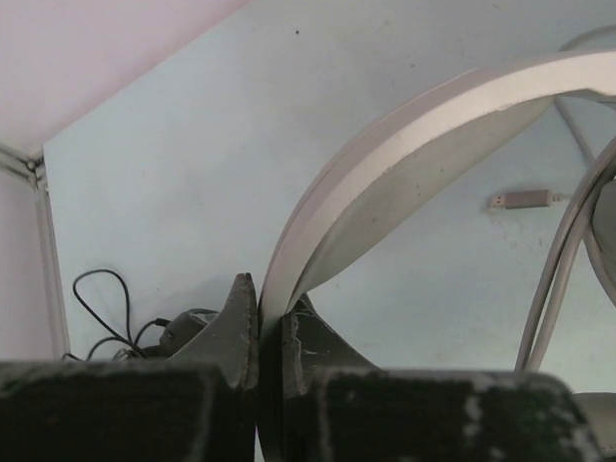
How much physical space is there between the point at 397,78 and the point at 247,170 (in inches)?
7.91

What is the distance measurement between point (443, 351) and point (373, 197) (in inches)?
12.10

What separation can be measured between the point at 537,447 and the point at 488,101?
8.2 centimetres

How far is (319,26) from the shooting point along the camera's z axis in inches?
21.65

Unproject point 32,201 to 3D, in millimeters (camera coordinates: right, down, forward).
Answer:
(-463, -50, 687)

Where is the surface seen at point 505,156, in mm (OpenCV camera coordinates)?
(187, -71, 420)

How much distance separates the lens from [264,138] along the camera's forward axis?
0.522 m

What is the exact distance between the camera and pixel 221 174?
527 millimetres

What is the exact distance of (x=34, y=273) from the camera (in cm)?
61.9

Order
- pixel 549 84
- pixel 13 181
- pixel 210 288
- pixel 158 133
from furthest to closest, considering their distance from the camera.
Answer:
pixel 13 181, pixel 158 133, pixel 210 288, pixel 549 84

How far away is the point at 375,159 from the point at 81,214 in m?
0.591

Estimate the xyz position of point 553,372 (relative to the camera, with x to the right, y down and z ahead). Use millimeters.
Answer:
(195, 113, 352)

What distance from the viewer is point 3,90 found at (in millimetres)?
575

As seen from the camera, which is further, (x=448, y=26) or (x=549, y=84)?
(x=448, y=26)

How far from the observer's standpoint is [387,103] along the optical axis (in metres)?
0.481

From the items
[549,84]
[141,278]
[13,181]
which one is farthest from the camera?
[13,181]

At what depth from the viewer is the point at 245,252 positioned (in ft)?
1.572

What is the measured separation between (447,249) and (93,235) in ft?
1.476

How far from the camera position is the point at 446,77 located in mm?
468

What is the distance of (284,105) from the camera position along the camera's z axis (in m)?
0.529

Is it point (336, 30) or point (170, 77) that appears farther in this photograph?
point (170, 77)

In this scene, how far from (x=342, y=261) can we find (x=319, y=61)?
1.521ft

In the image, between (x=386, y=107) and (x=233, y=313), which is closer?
(x=233, y=313)
